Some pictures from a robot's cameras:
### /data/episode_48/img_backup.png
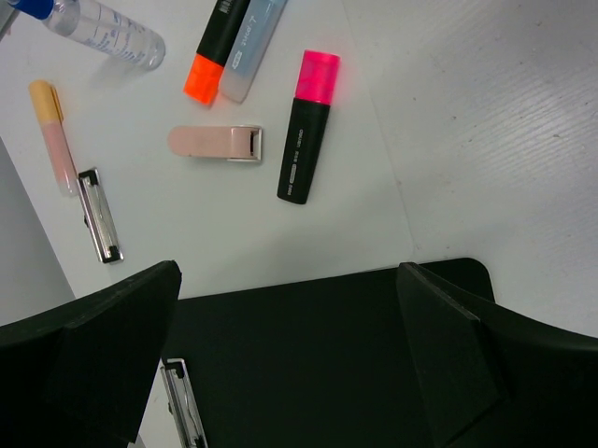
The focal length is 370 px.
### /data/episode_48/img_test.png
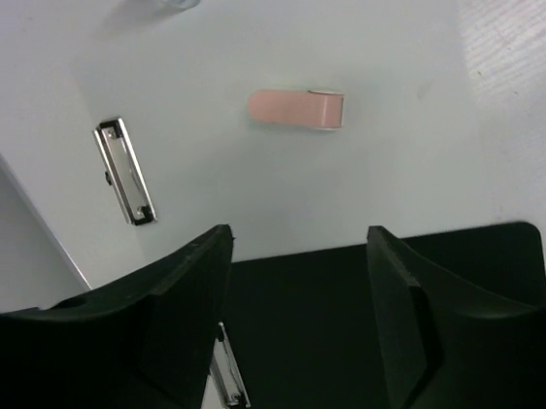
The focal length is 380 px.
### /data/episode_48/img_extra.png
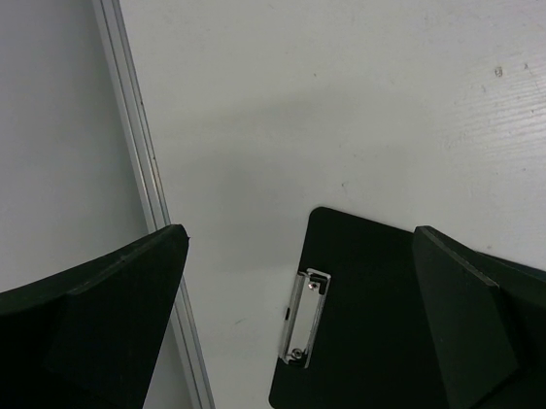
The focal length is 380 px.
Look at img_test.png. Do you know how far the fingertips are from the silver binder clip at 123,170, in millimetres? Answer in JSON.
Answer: {"answer_mm": 251}
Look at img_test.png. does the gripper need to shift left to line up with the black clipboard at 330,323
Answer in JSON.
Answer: {"answer": false}
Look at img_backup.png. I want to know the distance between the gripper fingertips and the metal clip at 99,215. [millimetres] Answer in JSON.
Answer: {"answer_mm": 299}
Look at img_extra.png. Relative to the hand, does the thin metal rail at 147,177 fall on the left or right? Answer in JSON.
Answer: {"answer": "left"}
